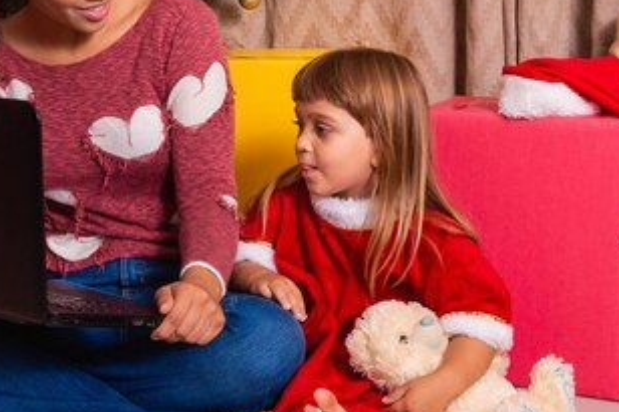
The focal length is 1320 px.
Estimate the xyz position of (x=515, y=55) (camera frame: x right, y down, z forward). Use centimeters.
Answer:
(36, -26, 232)

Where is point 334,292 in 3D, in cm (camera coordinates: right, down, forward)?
(3, 11, 171)

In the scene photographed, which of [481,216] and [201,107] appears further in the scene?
[481,216]

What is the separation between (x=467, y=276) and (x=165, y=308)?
1.32ft

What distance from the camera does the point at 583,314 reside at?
190cm

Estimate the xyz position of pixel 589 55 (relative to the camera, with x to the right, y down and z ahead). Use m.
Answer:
(0.49, -0.26, 2.30)

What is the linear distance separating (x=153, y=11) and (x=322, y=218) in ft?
1.12

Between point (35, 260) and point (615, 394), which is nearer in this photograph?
point (35, 260)

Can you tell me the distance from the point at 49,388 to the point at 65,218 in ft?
0.74

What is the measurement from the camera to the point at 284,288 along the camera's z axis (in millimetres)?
1652

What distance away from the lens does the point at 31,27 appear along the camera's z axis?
5.54 feet

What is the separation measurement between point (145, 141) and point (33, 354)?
296 mm

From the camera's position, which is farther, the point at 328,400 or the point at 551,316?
the point at 551,316

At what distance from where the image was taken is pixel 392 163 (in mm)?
1661

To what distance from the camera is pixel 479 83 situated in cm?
231

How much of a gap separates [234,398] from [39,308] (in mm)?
300

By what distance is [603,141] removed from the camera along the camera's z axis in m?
1.85

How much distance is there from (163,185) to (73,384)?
0.89 feet

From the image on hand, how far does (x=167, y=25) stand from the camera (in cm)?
162

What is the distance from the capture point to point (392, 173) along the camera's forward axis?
166cm

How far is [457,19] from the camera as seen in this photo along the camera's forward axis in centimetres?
242
